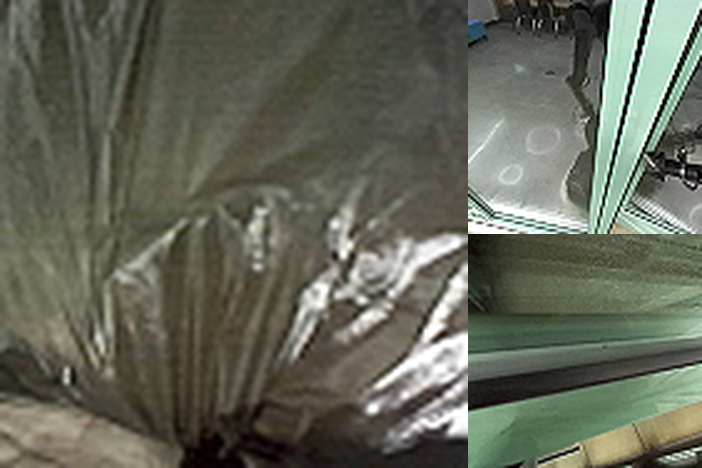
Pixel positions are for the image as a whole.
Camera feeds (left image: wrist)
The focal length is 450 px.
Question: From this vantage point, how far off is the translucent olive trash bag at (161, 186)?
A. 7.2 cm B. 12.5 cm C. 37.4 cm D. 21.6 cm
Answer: B.

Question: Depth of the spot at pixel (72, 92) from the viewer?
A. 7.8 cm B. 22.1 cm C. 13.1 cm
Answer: C.

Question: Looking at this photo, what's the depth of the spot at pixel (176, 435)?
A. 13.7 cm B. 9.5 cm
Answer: A.

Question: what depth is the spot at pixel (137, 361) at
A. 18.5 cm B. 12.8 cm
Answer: B.

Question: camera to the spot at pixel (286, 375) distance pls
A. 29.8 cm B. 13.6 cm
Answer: B.

